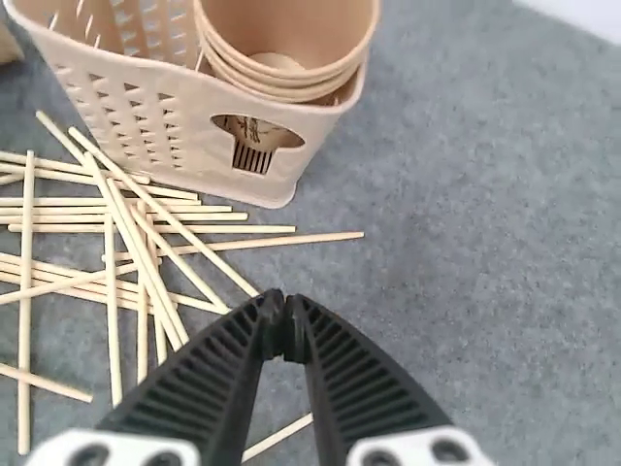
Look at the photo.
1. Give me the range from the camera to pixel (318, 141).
Approx. 0.226 meters
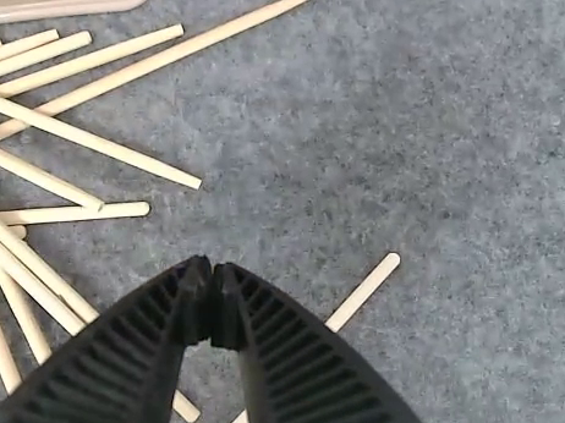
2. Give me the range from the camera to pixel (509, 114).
Approx. 0.243 meters
